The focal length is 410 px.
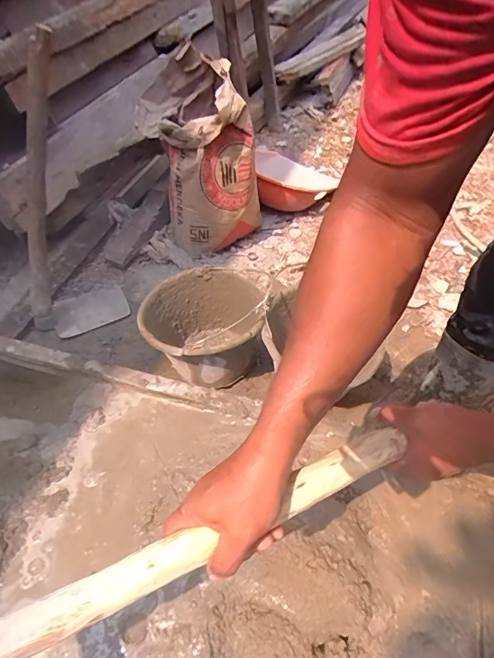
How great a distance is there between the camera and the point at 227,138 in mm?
1206

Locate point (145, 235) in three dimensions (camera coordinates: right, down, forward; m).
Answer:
(-0.360, -0.330, 1.459)

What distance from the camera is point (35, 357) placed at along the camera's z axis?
0.98 m

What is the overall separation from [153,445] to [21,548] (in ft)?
0.96

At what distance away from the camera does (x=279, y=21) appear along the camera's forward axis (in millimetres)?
2343

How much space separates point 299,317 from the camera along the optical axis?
0.37m

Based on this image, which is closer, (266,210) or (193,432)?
(193,432)

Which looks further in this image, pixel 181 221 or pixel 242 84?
pixel 242 84

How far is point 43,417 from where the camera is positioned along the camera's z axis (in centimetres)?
97.4

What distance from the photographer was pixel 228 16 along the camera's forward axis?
63.35 inches

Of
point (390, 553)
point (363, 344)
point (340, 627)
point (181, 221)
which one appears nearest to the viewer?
point (363, 344)

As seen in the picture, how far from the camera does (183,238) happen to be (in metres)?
1.38

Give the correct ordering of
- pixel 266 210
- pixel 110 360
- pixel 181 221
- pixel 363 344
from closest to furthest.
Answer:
pixel 363 344 → pixel 110 360 → pixel 181 221 → pixel 266 210

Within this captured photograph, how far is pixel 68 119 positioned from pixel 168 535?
149.3cm

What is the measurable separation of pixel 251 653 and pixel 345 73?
2.72m

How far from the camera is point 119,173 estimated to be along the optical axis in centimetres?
144.0

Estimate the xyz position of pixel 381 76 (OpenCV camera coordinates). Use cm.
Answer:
(8.8, -16.6, 28.3)

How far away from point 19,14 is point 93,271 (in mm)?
1029

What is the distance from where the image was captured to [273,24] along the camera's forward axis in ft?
7.53

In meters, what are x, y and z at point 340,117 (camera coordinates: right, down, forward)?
(0.478, -1.085, 2.193)

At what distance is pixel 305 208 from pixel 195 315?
2.549 ft

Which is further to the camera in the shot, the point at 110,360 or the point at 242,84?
the point at 242,84

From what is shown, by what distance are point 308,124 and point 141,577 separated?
7.379 ft
